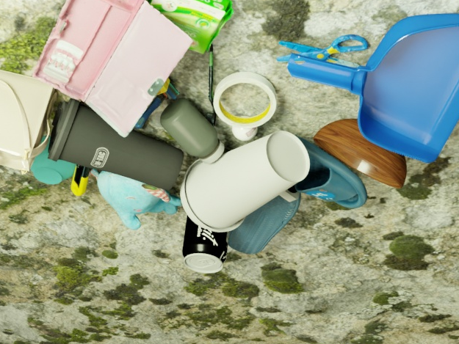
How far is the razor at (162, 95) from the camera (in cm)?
108.1
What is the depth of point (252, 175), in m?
1.019
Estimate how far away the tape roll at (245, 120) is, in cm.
102.0
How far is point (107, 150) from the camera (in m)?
1.054
